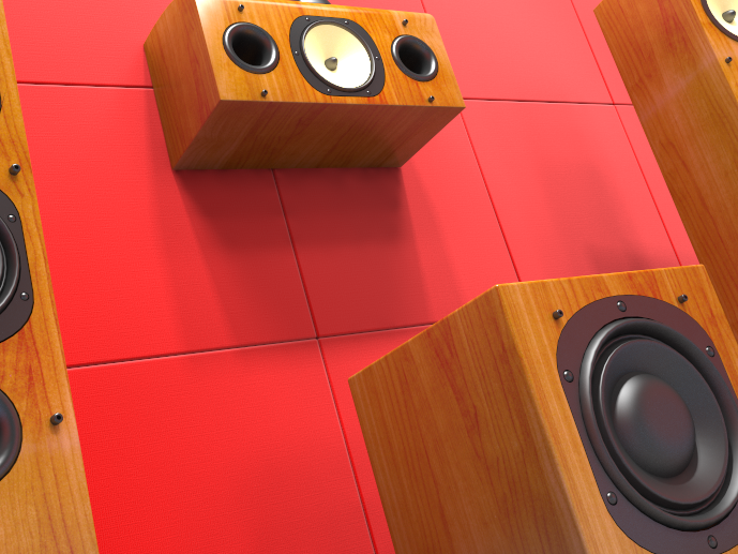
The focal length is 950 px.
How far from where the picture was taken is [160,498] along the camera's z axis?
1406 millimetres

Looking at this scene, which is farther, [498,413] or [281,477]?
[281,477]

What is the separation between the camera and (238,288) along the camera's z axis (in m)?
1.61

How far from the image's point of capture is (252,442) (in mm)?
1515

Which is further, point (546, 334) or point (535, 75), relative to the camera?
point (535, 75)

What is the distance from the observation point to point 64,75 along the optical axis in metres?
1.60

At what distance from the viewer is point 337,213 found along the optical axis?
1784 millimetres

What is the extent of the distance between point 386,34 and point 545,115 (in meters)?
0.63

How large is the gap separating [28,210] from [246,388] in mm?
701

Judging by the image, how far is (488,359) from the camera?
3.54 ft

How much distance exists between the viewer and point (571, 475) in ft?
3.30

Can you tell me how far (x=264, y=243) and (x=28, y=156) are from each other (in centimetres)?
77

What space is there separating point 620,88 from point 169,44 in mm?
1253

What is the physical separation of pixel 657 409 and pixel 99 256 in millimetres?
879

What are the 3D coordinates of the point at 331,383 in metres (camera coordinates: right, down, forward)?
(-0.06, 0.18, 1.63)

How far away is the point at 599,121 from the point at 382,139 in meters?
0.76

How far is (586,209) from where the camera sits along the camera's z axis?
2.14 m

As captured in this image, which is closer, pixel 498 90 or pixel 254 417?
pixel 254 417

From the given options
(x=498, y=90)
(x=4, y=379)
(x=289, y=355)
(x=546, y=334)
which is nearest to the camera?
(x=4, y=379)

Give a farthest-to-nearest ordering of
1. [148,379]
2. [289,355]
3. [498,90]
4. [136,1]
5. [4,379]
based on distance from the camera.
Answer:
1. [498,90]
2. [136,1]
3. [289,355]
4. [148,379]
5. [4,379]

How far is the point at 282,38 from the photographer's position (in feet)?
5.16

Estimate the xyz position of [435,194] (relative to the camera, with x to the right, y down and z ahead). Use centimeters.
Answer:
(13, -17, 193)

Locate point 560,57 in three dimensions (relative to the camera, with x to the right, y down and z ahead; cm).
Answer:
(47, -54, 232)
